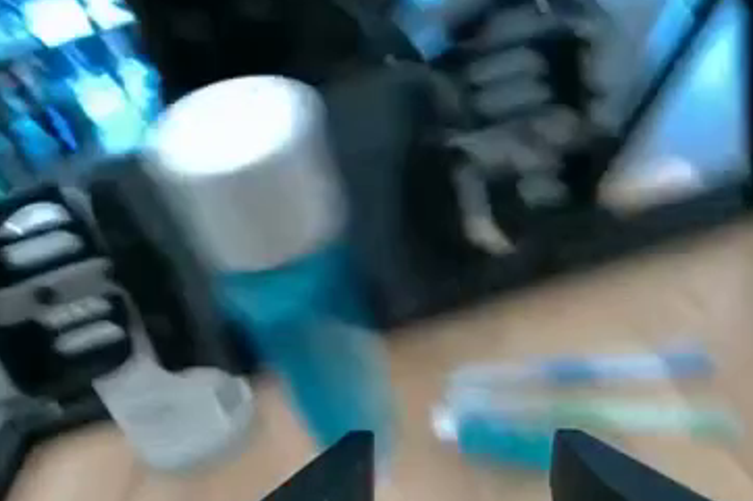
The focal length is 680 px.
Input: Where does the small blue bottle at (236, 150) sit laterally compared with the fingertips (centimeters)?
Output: Around 3.3 cm to the left.
